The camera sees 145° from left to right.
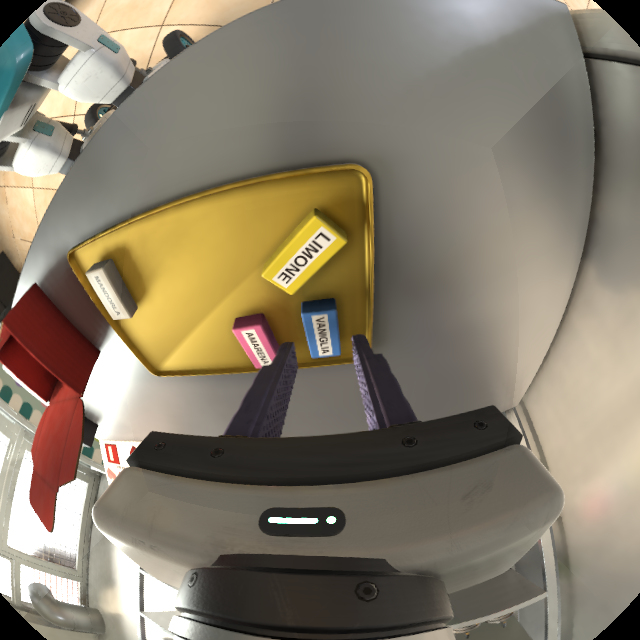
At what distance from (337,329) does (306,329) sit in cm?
2.6

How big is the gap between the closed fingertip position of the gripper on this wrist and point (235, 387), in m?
0.161

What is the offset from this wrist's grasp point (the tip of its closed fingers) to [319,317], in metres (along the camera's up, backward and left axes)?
(0.028, 0.009, 0.004)

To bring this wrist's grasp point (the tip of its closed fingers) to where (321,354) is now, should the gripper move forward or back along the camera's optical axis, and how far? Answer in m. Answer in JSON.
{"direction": "forward", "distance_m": 0.024}

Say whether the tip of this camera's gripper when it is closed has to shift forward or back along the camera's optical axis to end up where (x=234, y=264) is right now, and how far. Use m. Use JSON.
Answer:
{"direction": "back", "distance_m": 0.027}

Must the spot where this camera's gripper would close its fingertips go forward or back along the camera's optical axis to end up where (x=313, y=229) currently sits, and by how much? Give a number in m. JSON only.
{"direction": "back", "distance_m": 0.060}

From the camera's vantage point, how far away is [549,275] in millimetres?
194

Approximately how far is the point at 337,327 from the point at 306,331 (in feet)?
0.084

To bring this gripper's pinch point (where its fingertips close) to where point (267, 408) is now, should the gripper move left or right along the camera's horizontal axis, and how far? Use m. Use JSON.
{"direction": "left", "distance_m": 0.028}

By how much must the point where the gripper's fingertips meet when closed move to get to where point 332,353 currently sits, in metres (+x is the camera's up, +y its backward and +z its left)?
(-0.004, -0.023, -0.008)

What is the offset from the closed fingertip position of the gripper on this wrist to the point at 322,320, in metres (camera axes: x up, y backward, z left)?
(0.026, 0.006, 0.002)

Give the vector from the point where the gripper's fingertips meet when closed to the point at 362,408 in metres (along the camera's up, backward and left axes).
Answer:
(-0.106, -0.152, -0.060)

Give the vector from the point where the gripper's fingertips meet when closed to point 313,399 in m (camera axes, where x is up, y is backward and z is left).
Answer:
(-0.081, -0.125, 0.012)

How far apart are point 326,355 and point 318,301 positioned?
0.056 m

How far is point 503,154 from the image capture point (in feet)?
0.394

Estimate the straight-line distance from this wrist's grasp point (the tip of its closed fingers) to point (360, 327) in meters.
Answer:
0.047

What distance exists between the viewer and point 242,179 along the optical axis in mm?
139

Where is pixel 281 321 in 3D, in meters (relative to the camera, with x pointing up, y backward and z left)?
(-0.001, -0.223, 0.034)

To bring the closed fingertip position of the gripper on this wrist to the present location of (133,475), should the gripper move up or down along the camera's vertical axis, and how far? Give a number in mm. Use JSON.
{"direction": "down", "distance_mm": 22}

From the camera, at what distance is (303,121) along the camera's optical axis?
116mm
